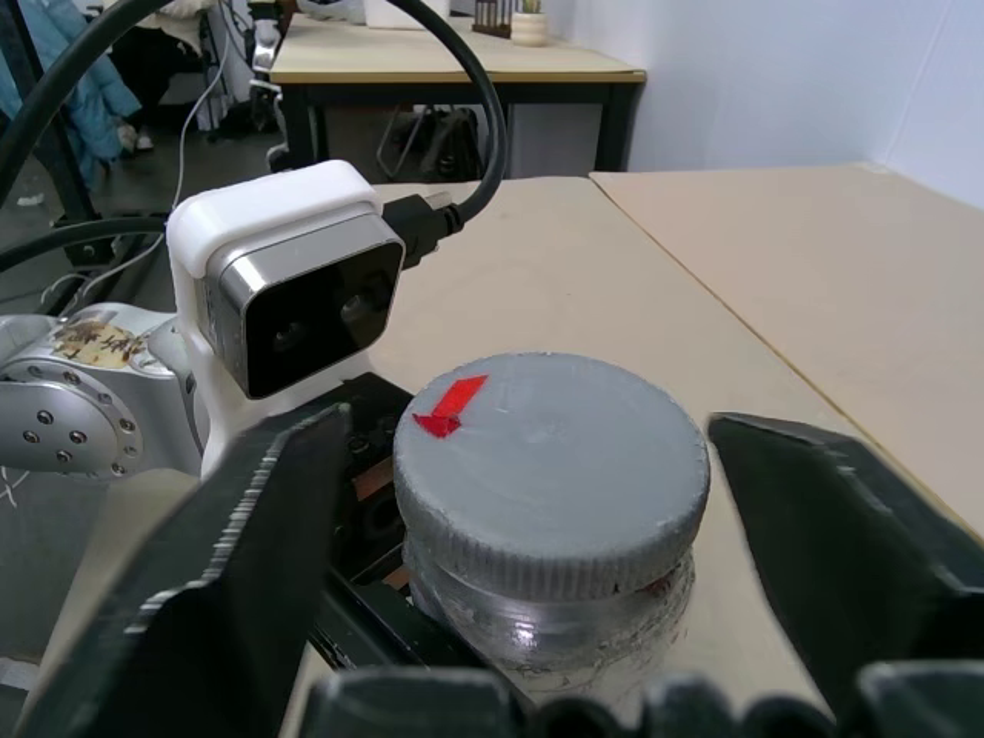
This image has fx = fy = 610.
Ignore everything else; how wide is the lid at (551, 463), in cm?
4.6 centimeters
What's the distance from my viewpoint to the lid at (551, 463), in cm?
8.9 centimeters
